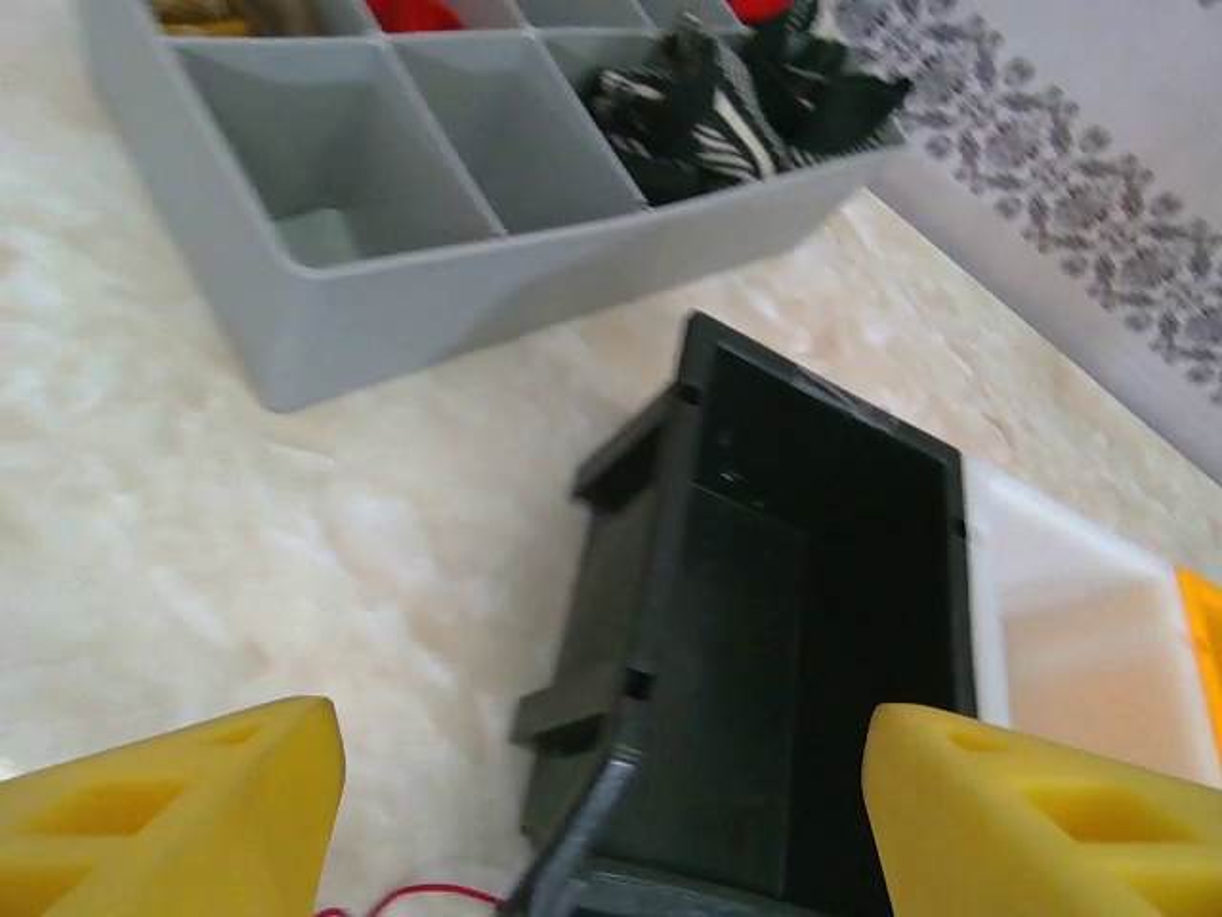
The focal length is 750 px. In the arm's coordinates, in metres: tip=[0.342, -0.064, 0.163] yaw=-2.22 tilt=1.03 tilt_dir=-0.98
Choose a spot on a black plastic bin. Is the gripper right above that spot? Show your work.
Black plastic bin: pixel (770, 591)
Spot straight below the gripper: (346, 805)
Offset right in the picture ≈ 0.155 m
Offset up in the picture ≈ 0.087 m
Picture right, in the arm's axes = (cos(yaw), sin(yaw)) = (cos(-2.22), sin(-2.22)) = (-0.605, -0.797)
Picture up, in the arm's axes = (-sin(yaw), cos(yaw)) = (0.797, -0.605)
Move = offset right · picture right + offset up · picture up = 0.155 · (-0.605, -0.797) + 0.087 · (0.797, -0.605) = (-0.024, -0.176) m
New position = tip + move = (0.342, -0.064) + (-0.024, -0.176) = (0.318, -0.240) m
Distance to move = √((-0.024)² + (-0.176)²) = 0.178 m
Lined up (within 0.02 m)? 0.178 ≥ 0.02, so no
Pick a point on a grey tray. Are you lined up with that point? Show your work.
Grey tray: pixel (388, 205)
Spot straight below the gripper: (346, 805)
Offset right in the picture ≈ -0.025 m (measured parallel to the ground, though from here the point appears right of the landing spot)
Offset up in the picture ≈ 0.184 m
Picture right, in the arm's axes = (cos(yaw), sin(yaw)) = (cos(-2.22), sin(-2.22)) = (-0.605, -0.797)
Picture up, in the arm's axes = (-sin(yaw), cos(yaw)) = (0.797, -0.605)
Move = offset right · picture right + offset up · picture up = -0.025 · (-0.605, -0.797) + 0.184 · (0.797, -0.605) = (0.162, -0.091) m
New position = tip + move = (0.342, -0.064) + (0.162, -0.091) = (0.504, -0.155) m
Distance to move = √(0.162² + (-0.091)²) = 0.186 m
Lined up (within 0.02 m)? 0.186 ≥ 0.02, so no
